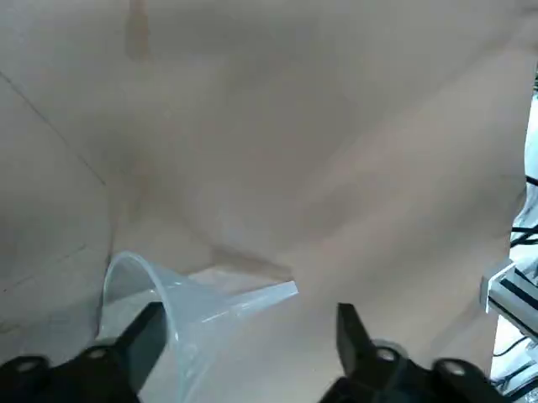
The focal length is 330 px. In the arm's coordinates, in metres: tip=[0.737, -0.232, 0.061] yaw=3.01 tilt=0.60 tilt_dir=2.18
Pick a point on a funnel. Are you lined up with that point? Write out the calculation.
Funnel: at (204, 316)
Spot straight below the gripper: (217, 241)
Offset right in the picture: about -0.017 m
Offset up in the picture: about -0.055 m
Picture right, in the arm's axes = (cos(yaw), sin(yaw)) = (cos(3.01), sin(3.01)) = (-0.991, 0.131)
Picture up, in the arm's axes = (-sin(yaw), cos(yaw)) = (-0.131, -0.991)
Move = offset right * picture right + offset up * picture up = -0.017 * (-0.991, 0.131) + (-0.055) * (-0.131, -0.991) = (0.024, 0.052) m
Goal = tip + move = (0.737, -0.232) + (0.024, 0.052) = (0.761, -0.180) m
Distance to move = sqrt(0.024^2 + 0.052^2) = 0.057 m
Lined up (within 0.02 m)? 0.057 >= 0.02, so no
